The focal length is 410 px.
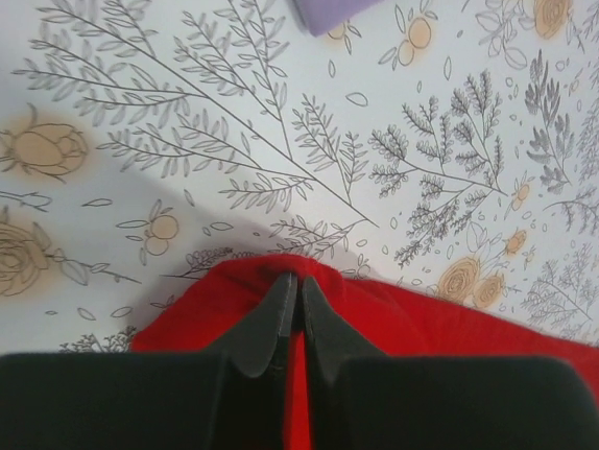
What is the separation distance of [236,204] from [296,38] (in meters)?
0.065

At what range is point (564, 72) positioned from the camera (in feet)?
0.755

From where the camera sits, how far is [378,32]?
0.533 feet

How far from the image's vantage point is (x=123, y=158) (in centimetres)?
13.4

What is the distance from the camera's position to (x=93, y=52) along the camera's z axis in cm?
11.9

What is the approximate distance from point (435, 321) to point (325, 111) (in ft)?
0.535

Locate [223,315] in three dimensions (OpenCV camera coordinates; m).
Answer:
(-0.030, 0.036, 0.163)

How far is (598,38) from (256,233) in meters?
0.227

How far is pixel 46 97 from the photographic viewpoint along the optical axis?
4.63 inches

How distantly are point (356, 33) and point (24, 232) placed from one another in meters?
0.136

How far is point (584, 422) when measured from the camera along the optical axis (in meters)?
0.029

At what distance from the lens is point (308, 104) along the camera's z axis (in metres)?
0.160

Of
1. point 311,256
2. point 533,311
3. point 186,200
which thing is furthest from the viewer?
point 533,311

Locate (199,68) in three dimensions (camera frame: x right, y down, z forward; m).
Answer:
(-0.033, -0.051, 0.135)

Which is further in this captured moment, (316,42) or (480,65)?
(480,65)

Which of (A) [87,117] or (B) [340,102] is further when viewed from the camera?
(B) [340,102]

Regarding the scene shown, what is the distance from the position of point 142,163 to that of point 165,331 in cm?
6.6

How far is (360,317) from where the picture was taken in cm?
21.2

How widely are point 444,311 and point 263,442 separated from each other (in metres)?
0.229

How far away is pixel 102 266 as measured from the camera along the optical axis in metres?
0.145

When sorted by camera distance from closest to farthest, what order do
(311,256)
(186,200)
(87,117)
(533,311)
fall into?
(87,117)
(186,200)
(311,256)
(533,311)

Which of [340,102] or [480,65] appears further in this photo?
[480,65]

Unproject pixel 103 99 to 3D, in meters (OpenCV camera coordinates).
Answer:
(-0.060, -0.038, 0.125)
